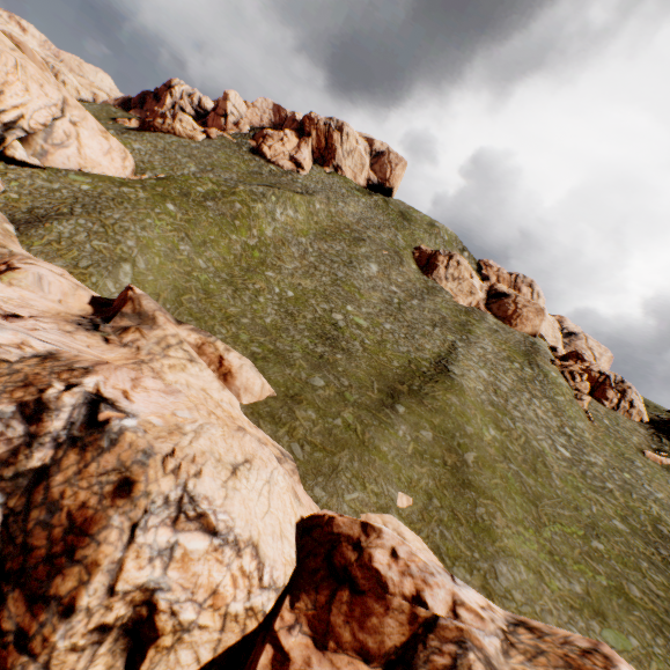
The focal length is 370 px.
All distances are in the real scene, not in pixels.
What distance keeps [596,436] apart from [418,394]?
24.5 metres

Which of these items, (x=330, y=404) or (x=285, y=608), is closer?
(x=285, y=608)

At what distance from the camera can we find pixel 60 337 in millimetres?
16104

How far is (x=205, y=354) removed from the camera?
2269 centimetres

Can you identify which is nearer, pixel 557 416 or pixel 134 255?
pixel 134 255

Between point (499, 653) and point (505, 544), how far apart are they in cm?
1184

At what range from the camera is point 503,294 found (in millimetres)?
63795

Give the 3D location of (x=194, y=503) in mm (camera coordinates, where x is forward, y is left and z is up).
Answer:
(9937, 3849, -4642)

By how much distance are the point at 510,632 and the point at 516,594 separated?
8.15m

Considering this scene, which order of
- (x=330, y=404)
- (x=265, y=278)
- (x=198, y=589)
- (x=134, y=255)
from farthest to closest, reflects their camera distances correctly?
1. (x=265, y=278)
2. (x=134, y=255)
3. (x=330, y=404)
4. (x=198, y=589)

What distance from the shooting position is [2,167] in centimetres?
3015

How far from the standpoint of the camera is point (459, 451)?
86.1 ft

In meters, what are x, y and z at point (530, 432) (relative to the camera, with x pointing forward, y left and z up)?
(34.13, -17.89, -8.94)

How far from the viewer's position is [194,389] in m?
18.7

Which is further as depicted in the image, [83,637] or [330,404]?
[330,404]

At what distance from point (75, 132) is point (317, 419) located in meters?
37.1

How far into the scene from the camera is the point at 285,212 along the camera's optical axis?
172 feet

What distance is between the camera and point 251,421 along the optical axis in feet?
69.8

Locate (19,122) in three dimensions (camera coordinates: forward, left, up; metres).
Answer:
(30.33, 25.97, 17.46)

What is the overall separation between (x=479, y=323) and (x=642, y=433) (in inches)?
951

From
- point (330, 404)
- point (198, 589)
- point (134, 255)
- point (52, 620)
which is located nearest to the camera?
point (52, 620)

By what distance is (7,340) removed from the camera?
38.8 feet

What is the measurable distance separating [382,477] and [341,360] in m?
12.6
